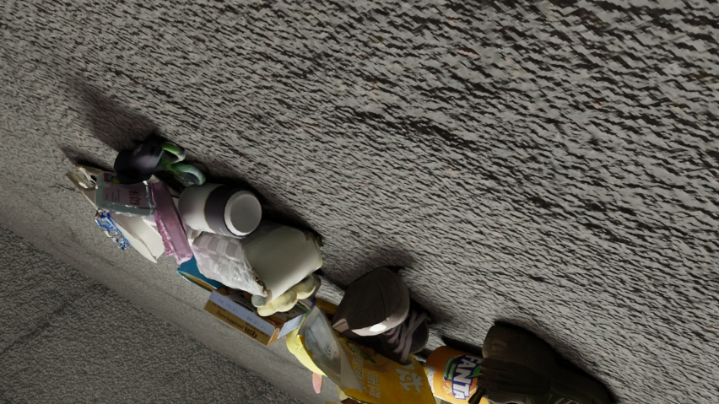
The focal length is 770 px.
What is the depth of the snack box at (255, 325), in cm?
113.1
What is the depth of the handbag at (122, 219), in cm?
131.9
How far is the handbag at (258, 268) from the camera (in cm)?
104.5
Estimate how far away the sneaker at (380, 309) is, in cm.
102.3
